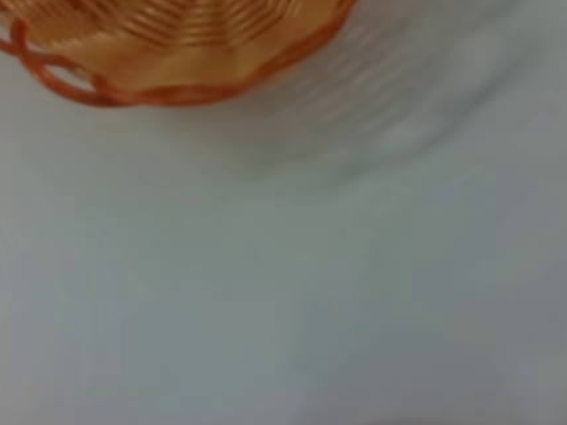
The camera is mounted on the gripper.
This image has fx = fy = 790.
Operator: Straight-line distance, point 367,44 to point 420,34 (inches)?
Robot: That's roughly 0.6in.
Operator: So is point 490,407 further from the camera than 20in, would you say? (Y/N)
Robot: N
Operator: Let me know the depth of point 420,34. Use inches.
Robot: Depth: 9.9in.
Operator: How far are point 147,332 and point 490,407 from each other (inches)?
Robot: Approximately 4.0in.
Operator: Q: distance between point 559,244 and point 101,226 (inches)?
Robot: Roughly 5.5in in a straight line.
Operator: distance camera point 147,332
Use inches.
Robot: Roughly 9.7in from the viewpoint.
